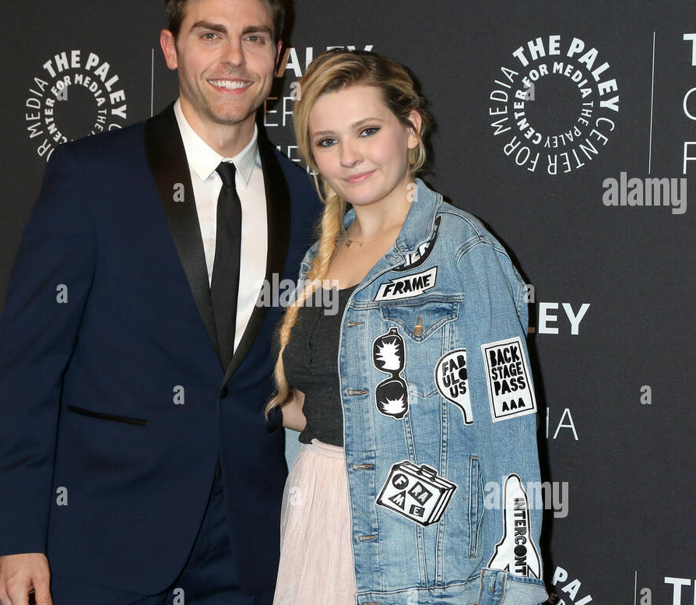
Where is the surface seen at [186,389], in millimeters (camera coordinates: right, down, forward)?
(-337, 182, 2039)

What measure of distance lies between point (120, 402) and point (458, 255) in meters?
0.76

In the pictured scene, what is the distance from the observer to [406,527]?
182 centimetres

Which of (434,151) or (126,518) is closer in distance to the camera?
(126,518)

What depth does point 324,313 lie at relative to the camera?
6.53 feet

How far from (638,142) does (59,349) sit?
4.65 ft

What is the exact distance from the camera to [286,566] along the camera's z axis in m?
2.01

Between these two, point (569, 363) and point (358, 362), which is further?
point (569, 363)

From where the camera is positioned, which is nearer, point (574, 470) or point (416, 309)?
point (416, 309)

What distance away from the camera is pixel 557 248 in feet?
8.02

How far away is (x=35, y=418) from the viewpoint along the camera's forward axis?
200cm

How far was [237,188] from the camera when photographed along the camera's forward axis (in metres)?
2.18

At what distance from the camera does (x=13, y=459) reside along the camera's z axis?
1.99 metres

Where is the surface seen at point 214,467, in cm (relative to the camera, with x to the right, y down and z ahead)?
(-28, 35, 204)

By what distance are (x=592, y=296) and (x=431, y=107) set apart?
62 centimetres

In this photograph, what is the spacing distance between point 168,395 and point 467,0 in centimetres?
123

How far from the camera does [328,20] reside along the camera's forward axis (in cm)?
258

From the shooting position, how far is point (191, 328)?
2038mm

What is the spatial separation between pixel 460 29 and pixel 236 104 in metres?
0.70

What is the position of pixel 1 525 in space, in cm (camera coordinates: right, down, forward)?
(-71, 46, 198)

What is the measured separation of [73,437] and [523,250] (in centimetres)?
117
